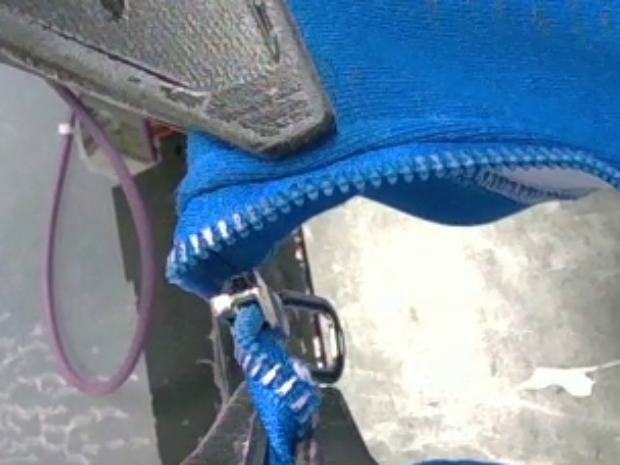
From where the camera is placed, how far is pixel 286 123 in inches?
5.26

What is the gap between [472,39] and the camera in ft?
0.484

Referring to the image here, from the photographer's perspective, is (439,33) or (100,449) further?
(100,449)

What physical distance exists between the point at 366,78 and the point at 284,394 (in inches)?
2.04

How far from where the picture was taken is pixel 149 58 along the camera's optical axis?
0.452ft

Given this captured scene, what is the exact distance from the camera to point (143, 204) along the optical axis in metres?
0.558

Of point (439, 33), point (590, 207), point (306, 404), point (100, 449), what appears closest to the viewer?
point (306, 404)

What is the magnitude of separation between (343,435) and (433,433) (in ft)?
1.131

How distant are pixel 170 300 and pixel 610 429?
10.52 inches

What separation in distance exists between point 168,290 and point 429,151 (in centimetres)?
42.1

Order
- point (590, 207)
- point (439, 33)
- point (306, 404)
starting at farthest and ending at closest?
point (590, 207) > point (439, 33) > point (306, 404)

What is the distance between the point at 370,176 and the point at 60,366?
48.6 centimetres

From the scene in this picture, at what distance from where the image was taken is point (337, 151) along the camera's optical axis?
0.133 m

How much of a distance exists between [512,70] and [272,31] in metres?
0.041

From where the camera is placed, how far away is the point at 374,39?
0.145 m

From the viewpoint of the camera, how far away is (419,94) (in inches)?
5.58

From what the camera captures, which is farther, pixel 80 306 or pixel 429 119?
pixel 80 306

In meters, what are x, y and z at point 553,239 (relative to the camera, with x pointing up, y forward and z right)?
(-0.004, 0.431, 0.119)

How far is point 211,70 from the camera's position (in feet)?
0.448

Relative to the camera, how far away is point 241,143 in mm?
134

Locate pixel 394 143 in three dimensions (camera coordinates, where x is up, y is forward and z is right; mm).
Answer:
(13, 134, 13)

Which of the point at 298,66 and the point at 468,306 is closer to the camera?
the point at 298,66

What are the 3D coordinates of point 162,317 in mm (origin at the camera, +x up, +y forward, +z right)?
(-52, 539, -90)
